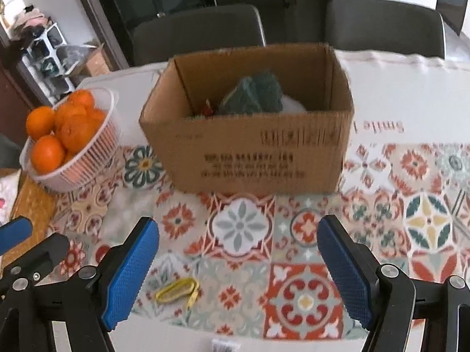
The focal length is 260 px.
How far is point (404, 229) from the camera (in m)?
0.289
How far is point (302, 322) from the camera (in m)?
0.248
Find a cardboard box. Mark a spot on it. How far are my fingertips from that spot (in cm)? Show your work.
Where the fingertips would meet: pixel (238, 222), depth: about 12.9 cm
Cardboard box: pixel (259, 154), depth: about 29.1 cm
Forward = object depth - fingertip depth = 29.1 - 12.9 = 16.2 cm
Right of the fingertips: about 2.5 cm
Down from the fingertips: about -3.2 cm
Distance = sqrt(forward^2 + right^2 + down^2) = sqrt(16.2^2 + 2.5^2 + (-3.2)^2) = 16.7 cm
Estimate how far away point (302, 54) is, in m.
0.338
